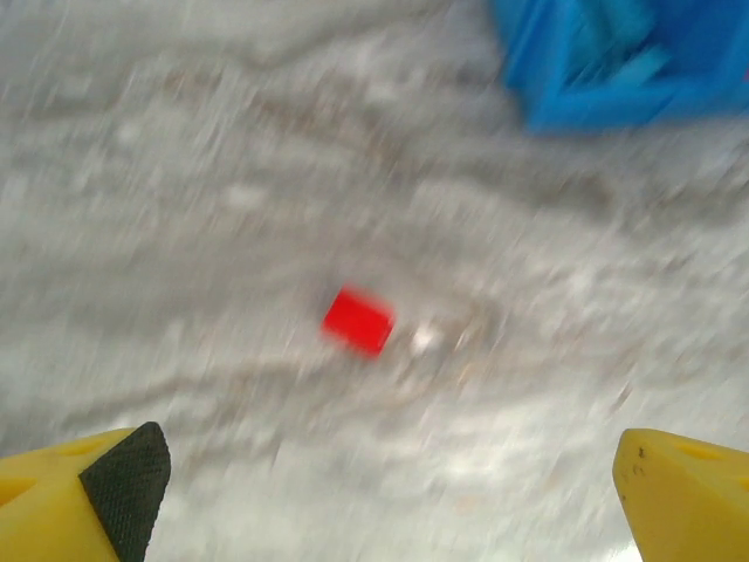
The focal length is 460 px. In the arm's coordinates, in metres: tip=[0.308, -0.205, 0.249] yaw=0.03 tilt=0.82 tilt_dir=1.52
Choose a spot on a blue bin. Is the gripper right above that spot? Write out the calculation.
Blue bin: pixel (703, 34)
Going straight down, the gripper lands at: (359, 459)
Gap right in the image ≈ 0.264 m
Gap up in the image ≈ 0.309 m
Image right, in the arm's axes = (cos(yaw), sin(yaw)) = (cos(0.03), sin(0.03)) = (1.000, 0.030)
Image up, in the arm's axes = (-sin(yaw), cos(yaw)) = (-0.030, 1.000)
Move = gap right · image right + gap up · image up = 0.264 · (1.000, 0.030) + 0.309 · (-0.030, 1.000) = (0.255, 0.317) m
Target = tip + move = (0.308, -0.205) + (0.255, 0.317) = (0.563, 0.112) m
Distance to move = √(0.255² + 0.317²) = 0.407 m
Lined up (within 0.02 m)? 0.407 ≥ 0.02, so no
